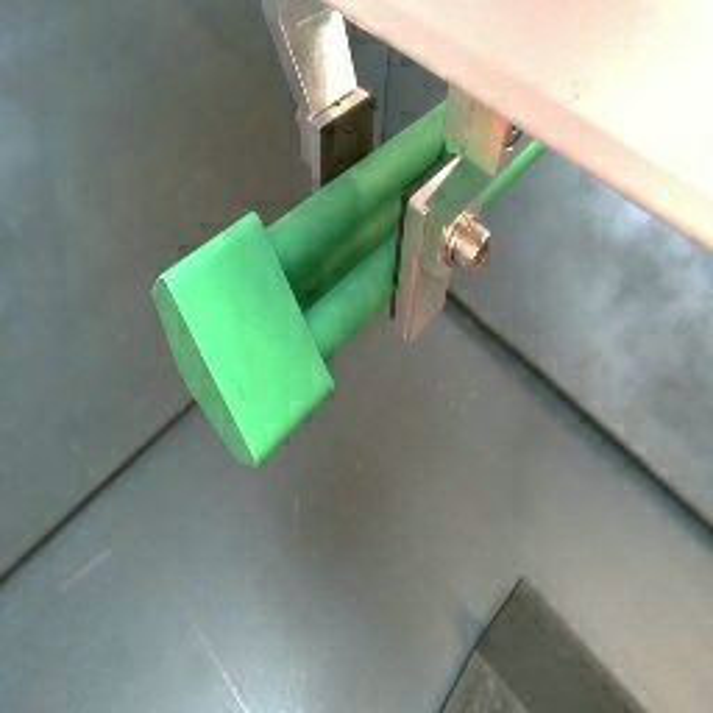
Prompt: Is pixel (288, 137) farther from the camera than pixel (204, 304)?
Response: Yes.

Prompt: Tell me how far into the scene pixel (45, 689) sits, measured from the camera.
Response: ~8.9 inches.

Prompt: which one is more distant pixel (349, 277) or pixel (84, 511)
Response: Pixel (84, 511).

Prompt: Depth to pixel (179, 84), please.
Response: ~10.9 inches.

